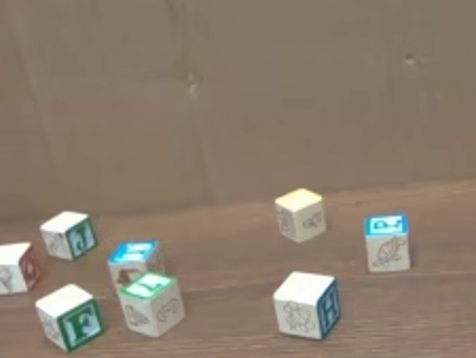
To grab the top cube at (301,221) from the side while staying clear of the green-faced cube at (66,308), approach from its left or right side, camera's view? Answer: Right.
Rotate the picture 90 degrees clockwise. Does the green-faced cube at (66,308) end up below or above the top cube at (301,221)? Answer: Above.
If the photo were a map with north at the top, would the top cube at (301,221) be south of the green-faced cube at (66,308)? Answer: No.
